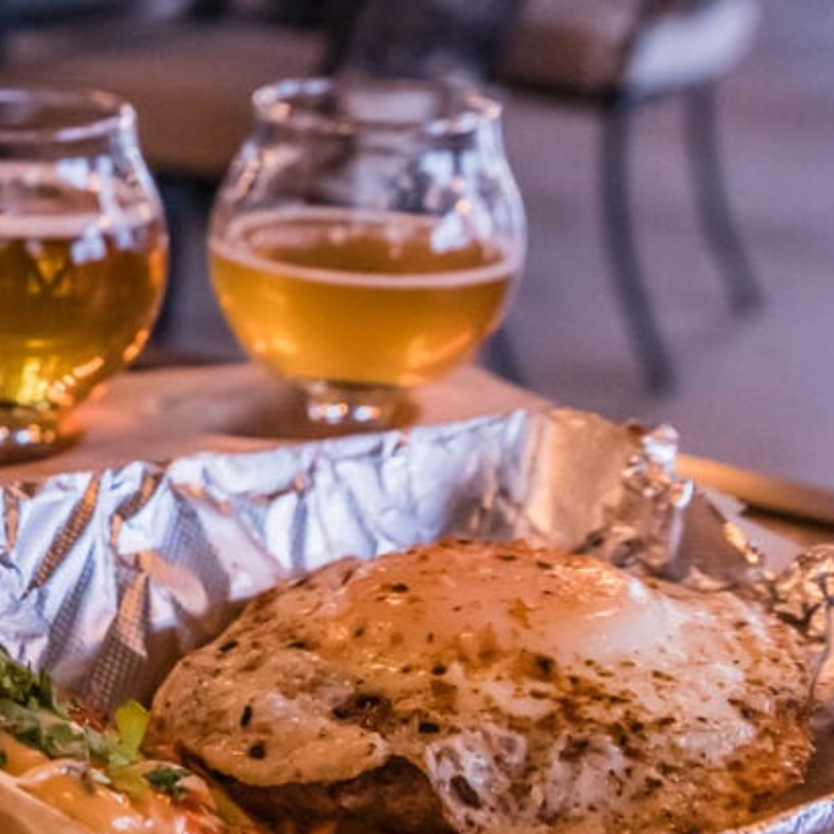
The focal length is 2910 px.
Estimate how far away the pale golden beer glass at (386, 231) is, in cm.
69.0
